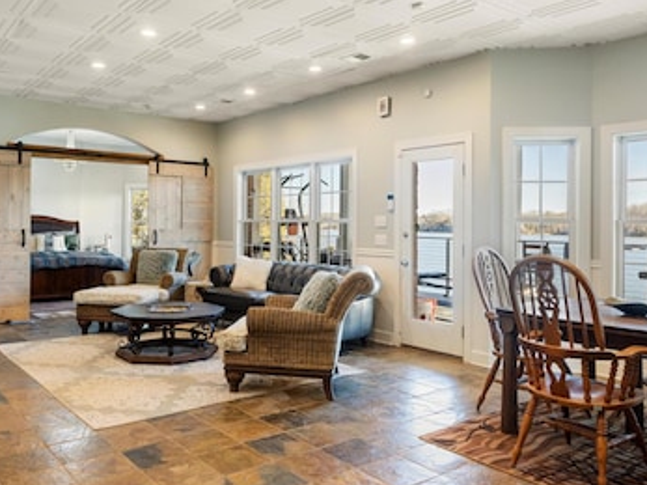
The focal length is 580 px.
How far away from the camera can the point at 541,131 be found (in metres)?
5.42

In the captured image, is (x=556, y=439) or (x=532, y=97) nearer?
(x=556, y=439)

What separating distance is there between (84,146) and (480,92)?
794cm

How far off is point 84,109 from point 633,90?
644 cm

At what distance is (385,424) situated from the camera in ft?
12.5

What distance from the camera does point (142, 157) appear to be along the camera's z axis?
26.8 ft

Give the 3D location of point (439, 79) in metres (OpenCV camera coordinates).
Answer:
(1.14, -1.64, 5.88)

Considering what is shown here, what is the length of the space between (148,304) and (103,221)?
692 cm

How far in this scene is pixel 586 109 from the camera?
539cm

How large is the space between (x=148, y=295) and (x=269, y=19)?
136 inches

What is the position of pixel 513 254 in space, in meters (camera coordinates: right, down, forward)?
(1.74, 0.10, 5.58)

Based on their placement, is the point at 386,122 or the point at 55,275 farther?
the point at 55,275

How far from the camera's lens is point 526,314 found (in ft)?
11.3

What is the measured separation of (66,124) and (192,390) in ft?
15.7

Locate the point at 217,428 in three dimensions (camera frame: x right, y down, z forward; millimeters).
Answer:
(-672, 1147, 3636)

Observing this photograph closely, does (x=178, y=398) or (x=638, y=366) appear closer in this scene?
(x=638, y=366)

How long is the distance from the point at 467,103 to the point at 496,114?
34cm

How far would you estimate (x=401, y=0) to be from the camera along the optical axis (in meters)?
4.18

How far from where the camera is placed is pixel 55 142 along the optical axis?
10.6 m

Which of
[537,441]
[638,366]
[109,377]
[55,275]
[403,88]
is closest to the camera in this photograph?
[638,366]

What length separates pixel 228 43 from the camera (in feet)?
16.8

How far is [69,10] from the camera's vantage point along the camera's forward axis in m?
4.21

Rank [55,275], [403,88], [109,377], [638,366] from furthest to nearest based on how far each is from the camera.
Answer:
[55,275] > [403,88] > [109,377] > [638,366]
